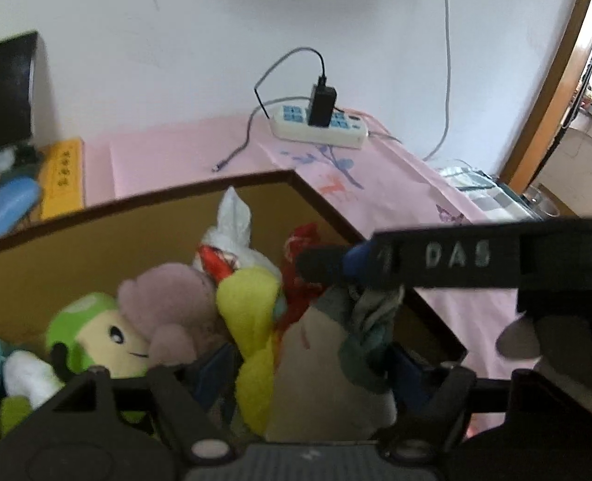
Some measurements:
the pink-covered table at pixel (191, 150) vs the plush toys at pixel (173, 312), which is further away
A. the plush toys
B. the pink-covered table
B
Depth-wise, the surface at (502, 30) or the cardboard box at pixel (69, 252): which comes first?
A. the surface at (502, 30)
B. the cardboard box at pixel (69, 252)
B
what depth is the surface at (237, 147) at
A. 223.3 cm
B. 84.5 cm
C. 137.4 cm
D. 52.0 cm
D
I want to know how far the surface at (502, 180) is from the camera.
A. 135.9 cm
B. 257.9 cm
A
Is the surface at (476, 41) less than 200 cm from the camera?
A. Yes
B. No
A
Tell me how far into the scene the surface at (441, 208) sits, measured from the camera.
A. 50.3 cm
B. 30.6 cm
A
